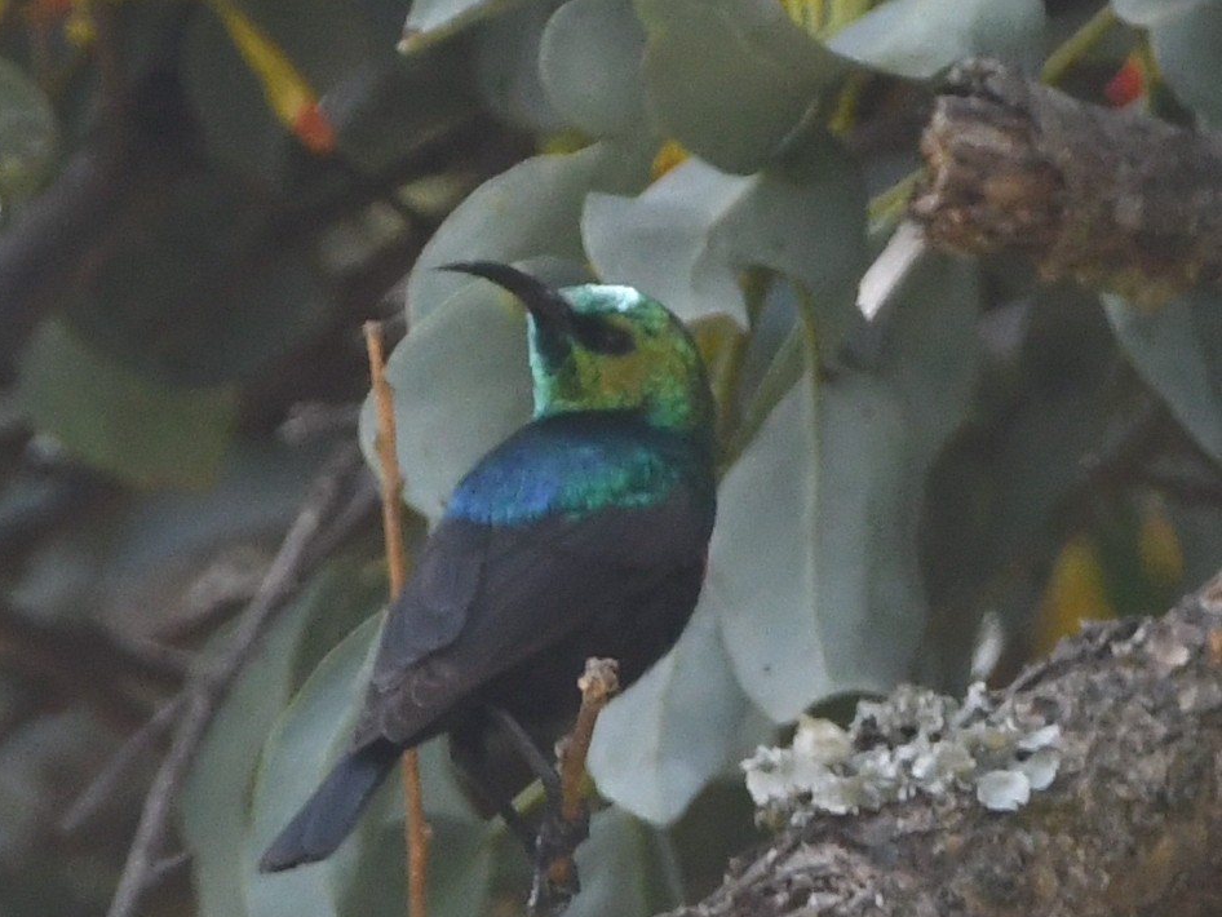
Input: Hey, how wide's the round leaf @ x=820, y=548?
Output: 3.4 centimeters
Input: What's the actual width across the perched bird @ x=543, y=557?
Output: 4.8 centimeters
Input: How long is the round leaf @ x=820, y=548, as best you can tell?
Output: 5.9 centimeters
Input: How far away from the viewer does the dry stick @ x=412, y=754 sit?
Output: 66.6 centimeters
